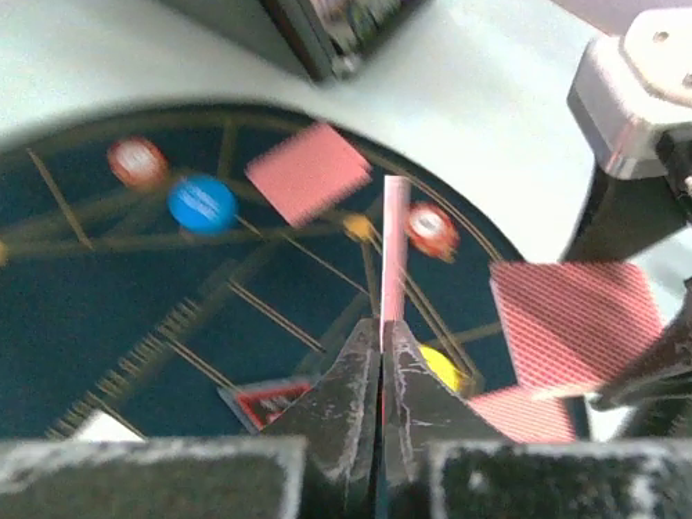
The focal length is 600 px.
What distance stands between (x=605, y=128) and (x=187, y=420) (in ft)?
1.128

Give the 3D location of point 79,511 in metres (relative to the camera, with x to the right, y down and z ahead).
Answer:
(-0.014, 0.013, 0.033)

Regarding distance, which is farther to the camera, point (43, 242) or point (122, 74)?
point (122, 74)

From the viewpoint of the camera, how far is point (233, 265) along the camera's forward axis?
19.05 inches

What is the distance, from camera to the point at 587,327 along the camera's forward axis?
0.910 feet

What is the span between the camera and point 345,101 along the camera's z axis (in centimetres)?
58.7

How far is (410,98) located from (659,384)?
41.5 cm

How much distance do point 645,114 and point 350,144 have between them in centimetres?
41.2

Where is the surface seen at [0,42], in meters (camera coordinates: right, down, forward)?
(-0.327, -0.207, 0.589)

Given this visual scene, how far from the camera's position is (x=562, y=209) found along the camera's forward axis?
543 mm

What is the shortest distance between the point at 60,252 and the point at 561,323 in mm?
382

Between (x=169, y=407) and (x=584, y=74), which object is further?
(x=169, y=407)

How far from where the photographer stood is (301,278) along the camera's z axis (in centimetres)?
48.3

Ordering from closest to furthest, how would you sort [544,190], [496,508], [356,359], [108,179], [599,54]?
[496,508], [356,359], [599,54], [108,179], [544,190]

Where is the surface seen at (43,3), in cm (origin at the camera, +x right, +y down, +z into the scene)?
(-30.4, -25.9, 62.1)

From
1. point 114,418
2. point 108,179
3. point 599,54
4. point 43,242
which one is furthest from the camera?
point 108,179

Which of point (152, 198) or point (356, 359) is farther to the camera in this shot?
point (152, 198)

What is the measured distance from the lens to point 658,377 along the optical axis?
239mm

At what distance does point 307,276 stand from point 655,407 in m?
0.297

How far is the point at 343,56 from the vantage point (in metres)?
0.570

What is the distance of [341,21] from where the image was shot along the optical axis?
0.591 metres

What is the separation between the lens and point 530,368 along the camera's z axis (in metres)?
0.259

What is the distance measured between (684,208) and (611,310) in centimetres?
9.5
